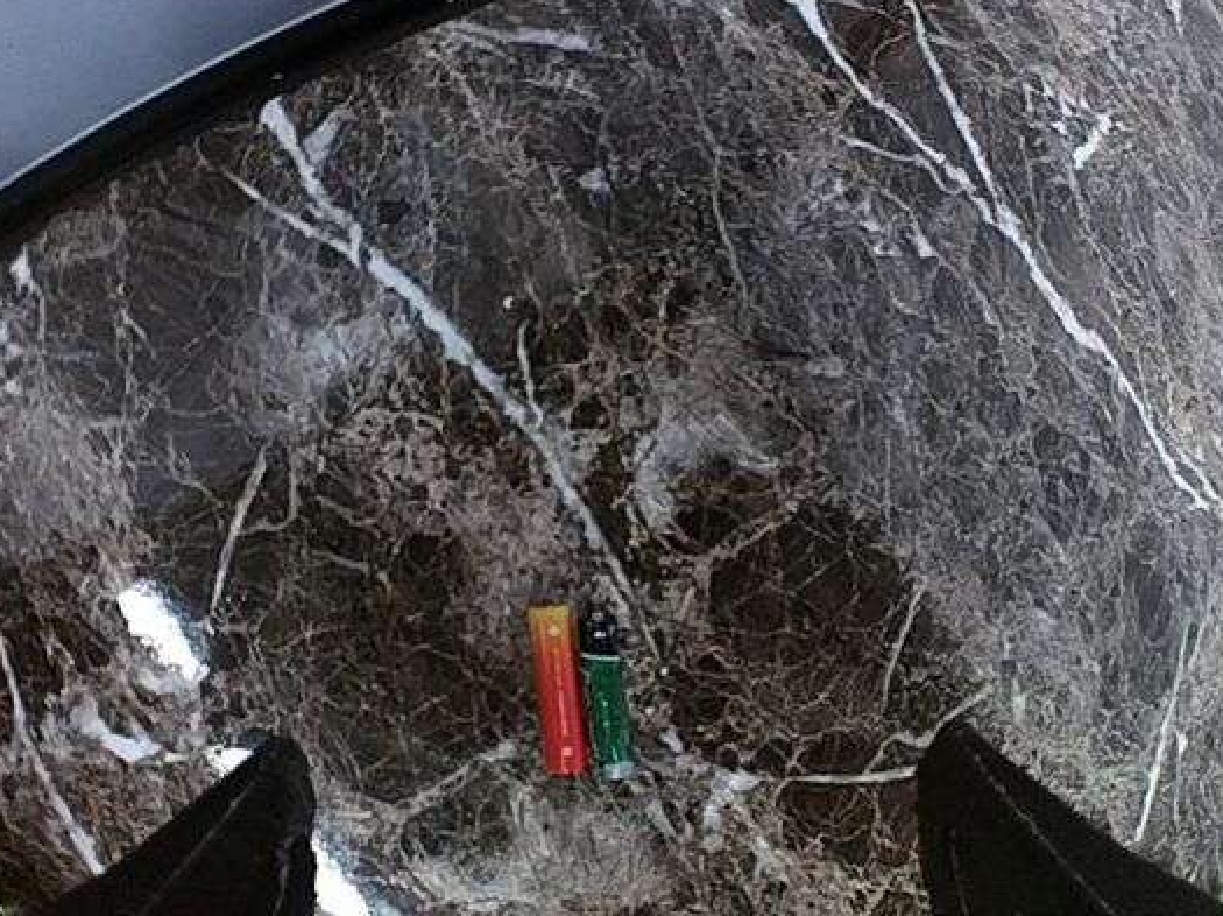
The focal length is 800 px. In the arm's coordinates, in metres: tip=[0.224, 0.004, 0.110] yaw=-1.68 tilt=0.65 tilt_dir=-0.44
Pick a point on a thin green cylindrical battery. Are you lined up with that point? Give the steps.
Thin green cylindrical battery: pixel (602, 665)
Spot straight below the gripper: (518, 654)
Offset right in the picture ~ 0.020 m
Offset up in the picture ~ -0.003 m
Picture right, in the arm's axes = (cos(yaw), sin(yaw)) = (cos(-1.68), sin(-1.68)) = (-0.109, -0.994)
Picture up, in the arm's axes = (-sin(yaw), cos(yaw)) = (0.994, -0.109)
Move = offset right * picture right + offset up * picture up = 0.020 * (-0.109, -0.994) + (-0.003) * (0.994, -0.109) = (-0.005, -0.020) m
Target = tip + move = (0.224, 0.004) + (-0.005, -0.020) = (0.219, -0.016) m
Distance to move = sqrt((-0.005)**2 + (-0.020)**2) = 0.021 m
Lined up (within 0.02 m)? 0.021 >= 0.02, so no
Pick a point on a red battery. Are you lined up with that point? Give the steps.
Red battery: pixel (555, 649)
Spot straight below the gripper: (518, 654)
Offset right in the picture ~ 0.009 m
Offset up in the picture ~ 0.002 m
Picture right, in the arm's axes = (cos(yaw), sin(yaw)) = (cos(-1.68), sin(-1.68)) = (-0.109, -0.994)
Picture up, in the arm's axes = (-sin(yaw), cos(yaw)) = (0.994, -0.109)
Move = offset right * picture right + offset up * picture up = 0.009 * (-0.109, -0.994) + 0.002 * (0.994, -0.109) = (0.001, -0.009) m
Target = tip + move = (0.224, 0.004) + (0.001, -0.009) = (0.225, -0.005) m
Distance to move = sqrt(0.001**2 + (-0.009)**2) = 0.009 m
Lined up (within 0.02 m)? 0.009 < 0.02, so yes
